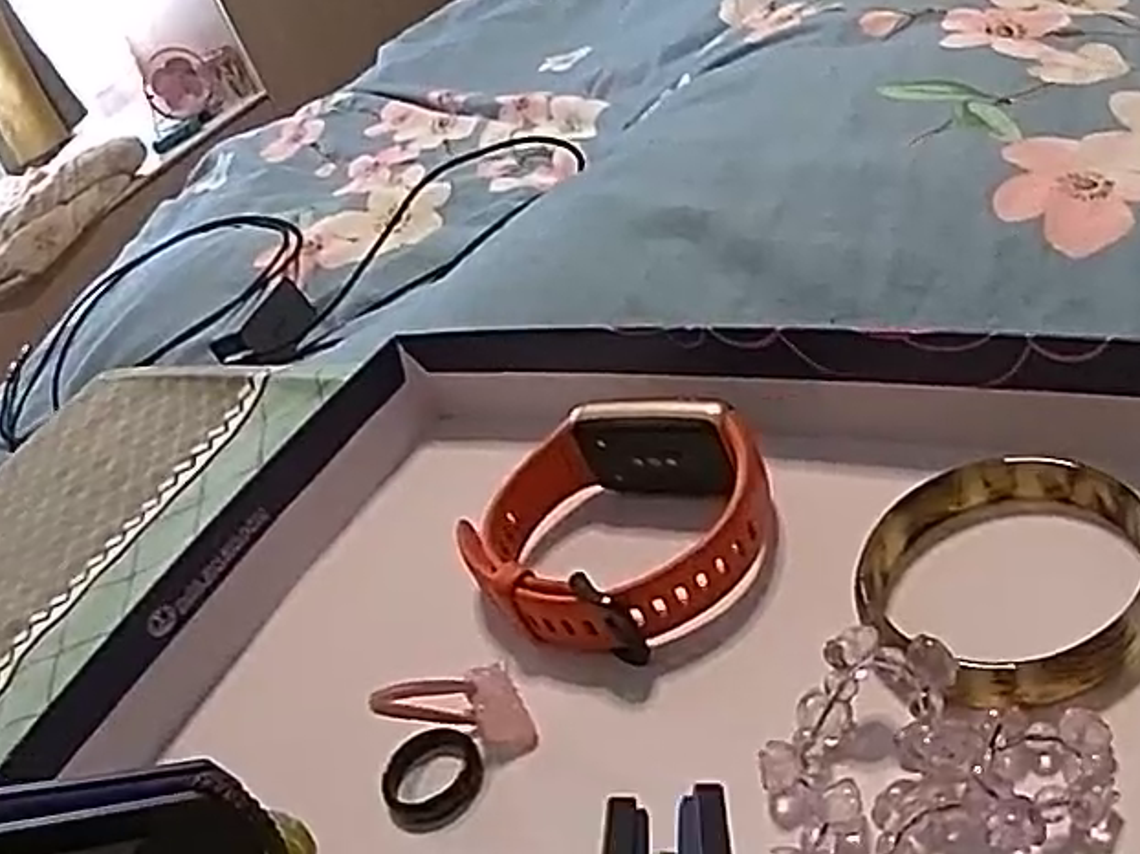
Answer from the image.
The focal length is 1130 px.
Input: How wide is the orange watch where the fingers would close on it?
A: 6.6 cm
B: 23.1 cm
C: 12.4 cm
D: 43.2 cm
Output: A
